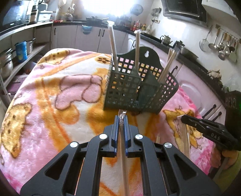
As the crow flies, pixel <100, 58> to the pink blanket located at <44, 93> is 13.2 inches.
Looking through the camera, the pink blanket located at <44, 93> is about 8.0 inches away.
The vector from pixel <150, 32> to pixel <153, 109> has a length of 74.3 inches.
Behind pixel <167, 97>, at a greater camera distance, sits pixel <51, 71>, by 1.7 inches.
distance from pixel <51, 71> to pixel <168, 147> is roughly 15.4 inches
The nearer to the camera, of pixel <153, 109> and pixel <150, 32>, is pixel <153, 109>.
Between pixel <168, 147> and pixel <166, 66>, the one more in the foreground is pixel <168, 147>.
The picture puts pixel <100, 58> at a depth of 17.8 inches.
